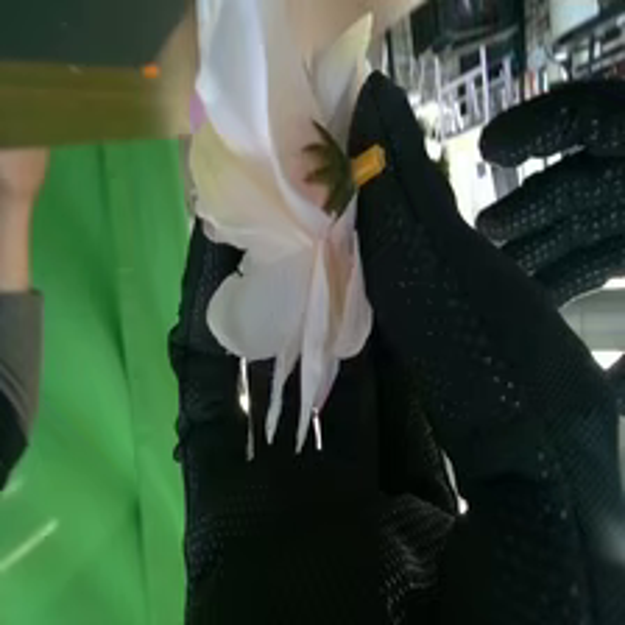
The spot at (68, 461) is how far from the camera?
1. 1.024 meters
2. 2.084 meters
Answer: 1
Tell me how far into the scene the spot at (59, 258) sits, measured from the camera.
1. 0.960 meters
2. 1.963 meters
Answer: 1
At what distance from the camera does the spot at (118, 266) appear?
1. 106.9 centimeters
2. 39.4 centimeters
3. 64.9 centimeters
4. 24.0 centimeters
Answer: 1
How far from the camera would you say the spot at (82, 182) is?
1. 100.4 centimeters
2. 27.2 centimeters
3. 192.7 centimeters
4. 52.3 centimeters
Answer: 1
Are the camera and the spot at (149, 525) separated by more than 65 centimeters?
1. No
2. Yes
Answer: 2
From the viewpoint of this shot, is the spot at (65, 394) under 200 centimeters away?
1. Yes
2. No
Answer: 1
